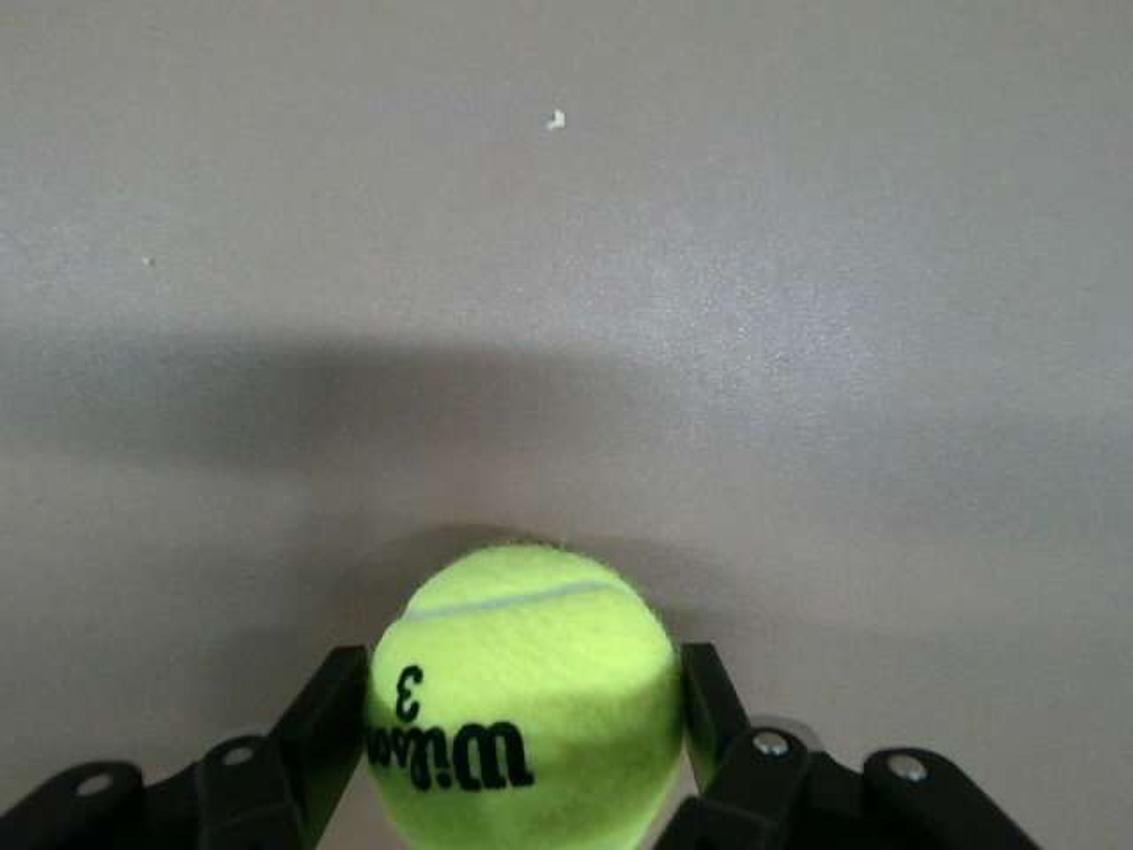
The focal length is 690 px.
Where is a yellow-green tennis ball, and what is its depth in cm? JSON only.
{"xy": [524, 695], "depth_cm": 12.6}
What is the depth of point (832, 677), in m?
0.18
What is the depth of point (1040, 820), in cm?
18.8
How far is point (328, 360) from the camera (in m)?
0.17
